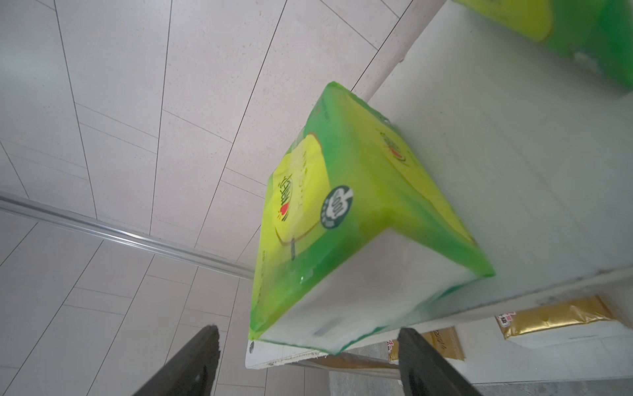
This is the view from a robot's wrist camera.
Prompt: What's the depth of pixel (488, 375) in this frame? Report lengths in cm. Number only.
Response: 29.7

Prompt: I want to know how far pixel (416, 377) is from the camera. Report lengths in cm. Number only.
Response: 8.0

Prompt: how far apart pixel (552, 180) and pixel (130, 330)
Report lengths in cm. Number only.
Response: 75.6

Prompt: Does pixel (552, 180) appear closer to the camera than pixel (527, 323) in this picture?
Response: yep

